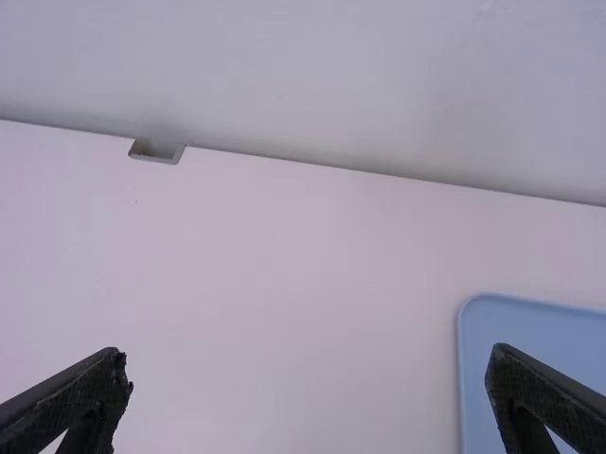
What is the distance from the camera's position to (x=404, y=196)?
433mm

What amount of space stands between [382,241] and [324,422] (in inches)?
7.35

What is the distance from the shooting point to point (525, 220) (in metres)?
0.421

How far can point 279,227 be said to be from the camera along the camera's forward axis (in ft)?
1.326

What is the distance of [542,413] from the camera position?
73 mm

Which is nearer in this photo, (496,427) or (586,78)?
(496,427)

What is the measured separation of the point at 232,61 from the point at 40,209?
0.869 feet

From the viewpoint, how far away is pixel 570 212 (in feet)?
1.410

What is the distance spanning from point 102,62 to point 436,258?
1.392 ft

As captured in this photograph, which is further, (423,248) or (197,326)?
(423,248)

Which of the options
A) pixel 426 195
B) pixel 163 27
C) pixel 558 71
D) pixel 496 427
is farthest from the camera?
pixel 426 195

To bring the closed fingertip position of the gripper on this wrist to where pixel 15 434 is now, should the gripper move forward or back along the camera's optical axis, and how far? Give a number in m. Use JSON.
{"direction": "back", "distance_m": 0.034}

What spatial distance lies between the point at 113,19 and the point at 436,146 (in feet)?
1.204

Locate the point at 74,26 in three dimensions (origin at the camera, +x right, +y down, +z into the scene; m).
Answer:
(-0.238, -0.212, 0.381)

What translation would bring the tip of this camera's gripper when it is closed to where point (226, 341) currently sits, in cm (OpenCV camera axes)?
(-7.1, 6.6, 24.3)

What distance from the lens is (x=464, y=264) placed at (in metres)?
0.388

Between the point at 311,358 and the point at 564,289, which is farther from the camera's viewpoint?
the point at 564,289

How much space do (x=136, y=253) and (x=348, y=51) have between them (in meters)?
0.292

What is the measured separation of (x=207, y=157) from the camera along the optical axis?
454 mm

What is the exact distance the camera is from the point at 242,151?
0.487m

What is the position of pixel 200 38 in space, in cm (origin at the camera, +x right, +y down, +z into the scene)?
(-10.4, -19.3, 36.8)

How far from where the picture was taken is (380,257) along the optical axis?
1.278 ft

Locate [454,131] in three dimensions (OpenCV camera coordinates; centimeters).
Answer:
(16.6, -11.0, 40.7)

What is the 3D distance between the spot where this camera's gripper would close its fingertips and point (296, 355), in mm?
252

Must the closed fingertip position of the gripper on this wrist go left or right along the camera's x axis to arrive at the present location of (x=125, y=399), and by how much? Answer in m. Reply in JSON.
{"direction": "left", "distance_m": 0.047}

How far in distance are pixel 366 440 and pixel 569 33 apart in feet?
1.235

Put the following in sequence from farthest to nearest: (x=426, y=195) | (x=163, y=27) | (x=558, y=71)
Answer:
(x=426, y=195), (x=163, y=27), (x=558, y=71)
